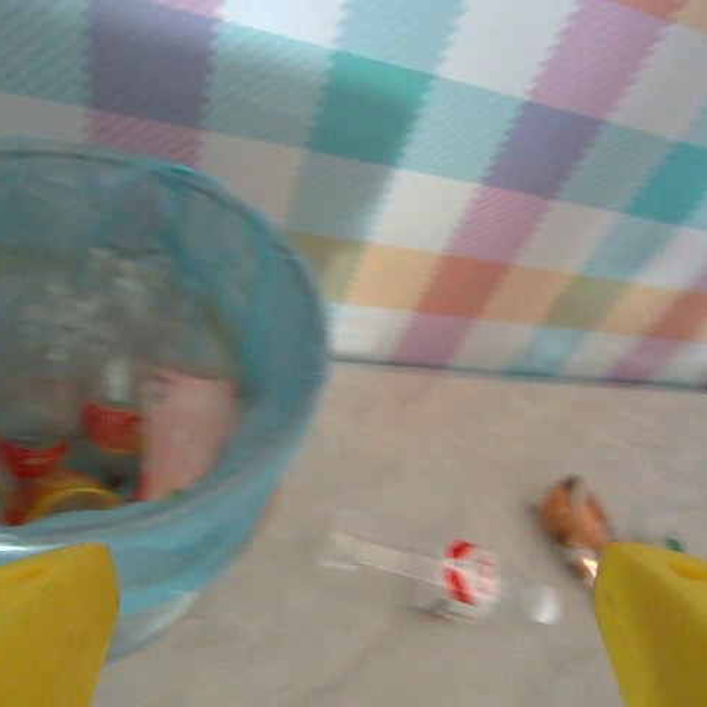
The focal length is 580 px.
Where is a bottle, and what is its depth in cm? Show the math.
Location: (455, 581)
Edges: (326, 539), (560, 610)
Span in pixels = √((560 - 326)² + (610 - 539)²) = 245 px
Real span ≈ 22.4 cm
Distance from the camera = focal length × real span / span in pixels = 580 × 22.4 / 245 = 53.0 cm
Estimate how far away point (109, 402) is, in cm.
41.7
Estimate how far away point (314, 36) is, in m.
0.431
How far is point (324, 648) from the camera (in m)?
0.481
